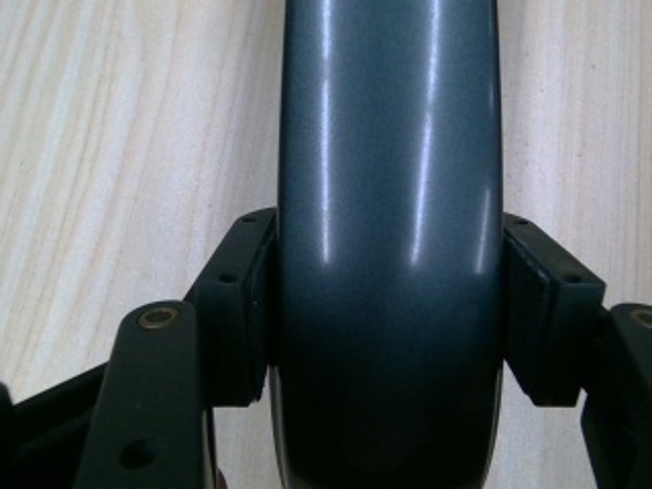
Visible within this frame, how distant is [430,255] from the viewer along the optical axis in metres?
0.08

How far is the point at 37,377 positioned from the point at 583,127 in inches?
7.93

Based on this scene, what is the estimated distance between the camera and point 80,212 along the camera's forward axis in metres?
0.16

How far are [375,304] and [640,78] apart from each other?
14.7cm

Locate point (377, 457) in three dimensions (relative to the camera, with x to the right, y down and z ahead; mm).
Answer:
(10, 40, 82)

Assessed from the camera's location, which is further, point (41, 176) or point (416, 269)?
point (41, 176)

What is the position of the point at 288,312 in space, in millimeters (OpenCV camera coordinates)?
(-7, 13, 85)

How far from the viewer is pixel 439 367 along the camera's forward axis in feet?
0.26

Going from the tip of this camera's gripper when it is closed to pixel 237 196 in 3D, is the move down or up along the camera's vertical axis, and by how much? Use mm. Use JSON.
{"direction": "up", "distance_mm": 18}

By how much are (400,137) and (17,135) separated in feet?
0.49

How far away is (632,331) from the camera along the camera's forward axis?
6.6cm

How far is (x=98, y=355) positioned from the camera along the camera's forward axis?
0.478 ft

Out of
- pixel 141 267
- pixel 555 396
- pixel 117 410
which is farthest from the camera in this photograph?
pixel 141 267

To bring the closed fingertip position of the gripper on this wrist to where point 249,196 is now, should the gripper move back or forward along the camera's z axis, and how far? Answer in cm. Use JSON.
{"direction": "forward", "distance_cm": 4.2}

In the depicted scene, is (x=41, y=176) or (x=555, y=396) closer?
(x=555, y=396)

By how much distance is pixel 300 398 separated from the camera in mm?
84

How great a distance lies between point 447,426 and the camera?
0.08 metres

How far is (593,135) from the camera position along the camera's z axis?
150mm

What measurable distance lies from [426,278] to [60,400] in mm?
62

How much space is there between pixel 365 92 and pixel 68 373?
0.425 feet

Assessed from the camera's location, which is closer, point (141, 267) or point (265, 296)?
point (265, 296)

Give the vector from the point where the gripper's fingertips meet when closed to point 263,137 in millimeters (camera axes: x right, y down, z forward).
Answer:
(-38, -40, 46)

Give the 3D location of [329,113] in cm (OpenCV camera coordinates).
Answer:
(0.1, -2.5, 8.4)

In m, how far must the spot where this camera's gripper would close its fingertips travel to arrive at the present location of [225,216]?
0.07

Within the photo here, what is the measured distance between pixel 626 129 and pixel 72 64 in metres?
0.20

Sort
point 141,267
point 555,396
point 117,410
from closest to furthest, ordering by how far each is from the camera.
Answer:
point 117,410
point 555,396
point 141,267

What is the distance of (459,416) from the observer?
82mm
